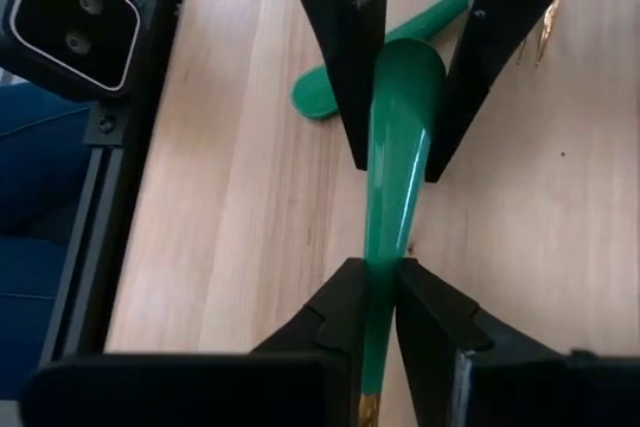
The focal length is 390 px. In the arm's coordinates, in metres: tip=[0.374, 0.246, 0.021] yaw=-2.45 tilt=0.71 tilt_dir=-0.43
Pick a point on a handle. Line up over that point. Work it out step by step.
Handle: pixel (379, 237)
Going straight down, the gripper lands at: (396, 283)
Gap right in the picture: about 0.003 m
Gap up in the picture: about 0.009 m
Picture right, in the arm's axes = (cos(yaw), sin(yaw)) = (cos(-2.45), sin(-2.45)) = (-0.770, -0.638)
Picture up, in the arm's axes = (-sin(yaw), cos(yaw)) = (0.638, -0.770)
Move = gap right * picture right + gap up * picture up = 0.003 * (-0.770, -0.638) + 0.009 * (0.638, -0.770) = (0.003, -0.009) m
New position = tip + move = (0.374, 0.246) + (0.003, -0.009) = (0.377, 0.237) m
Distance to move = sqrt(0.003^2 + (-0.009)^2) = 0.009 m
Lined up to begin with (within 0.02 m)? 0.009 < 0.02, so yes
